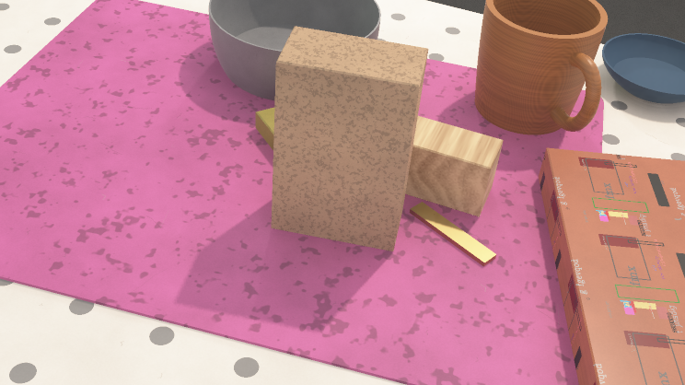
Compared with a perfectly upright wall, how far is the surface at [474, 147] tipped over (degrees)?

~90°

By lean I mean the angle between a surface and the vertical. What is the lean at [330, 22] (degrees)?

~20°

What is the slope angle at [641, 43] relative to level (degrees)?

~54°

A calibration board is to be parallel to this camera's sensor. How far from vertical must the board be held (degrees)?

~40°

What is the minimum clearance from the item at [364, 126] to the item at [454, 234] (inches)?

~0.2 in

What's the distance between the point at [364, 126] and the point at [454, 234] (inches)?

~4.1 in

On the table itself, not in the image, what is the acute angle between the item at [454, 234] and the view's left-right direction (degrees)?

~47°

